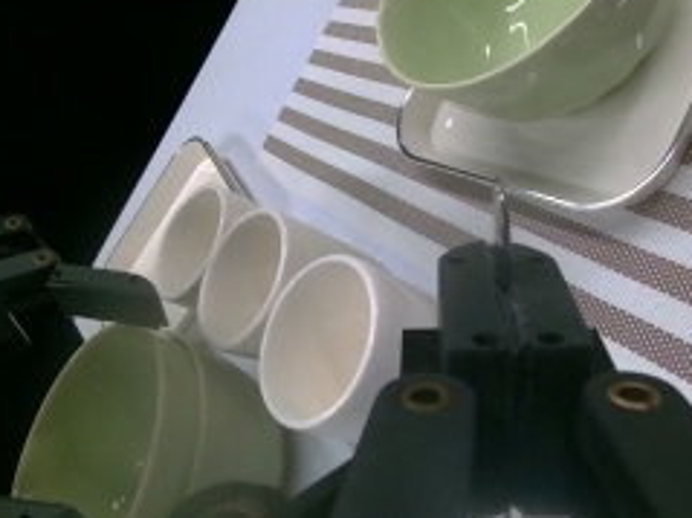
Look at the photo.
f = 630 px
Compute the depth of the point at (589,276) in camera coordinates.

about 8.8 inches

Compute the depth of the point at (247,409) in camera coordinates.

about 11.5 inches

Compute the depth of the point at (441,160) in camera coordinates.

about 11.8 inches

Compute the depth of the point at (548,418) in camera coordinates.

about 3.3 inches

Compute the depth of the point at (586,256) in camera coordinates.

about 9.0 inches

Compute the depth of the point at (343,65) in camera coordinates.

about 16.1 inches

